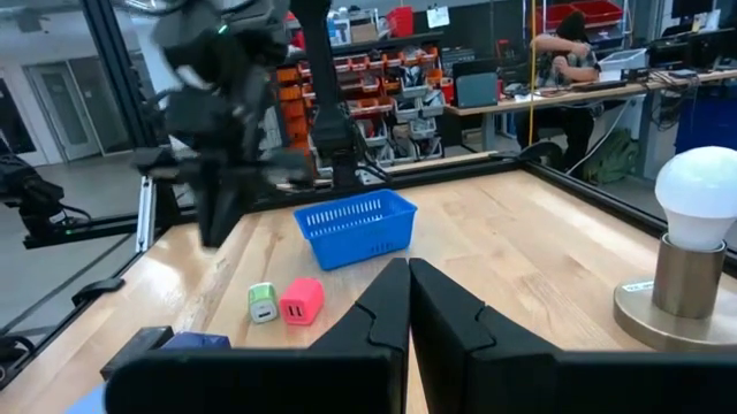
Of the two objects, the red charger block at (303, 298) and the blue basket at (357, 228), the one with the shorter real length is the red charger block.
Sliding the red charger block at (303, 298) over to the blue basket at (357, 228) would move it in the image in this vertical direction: up.
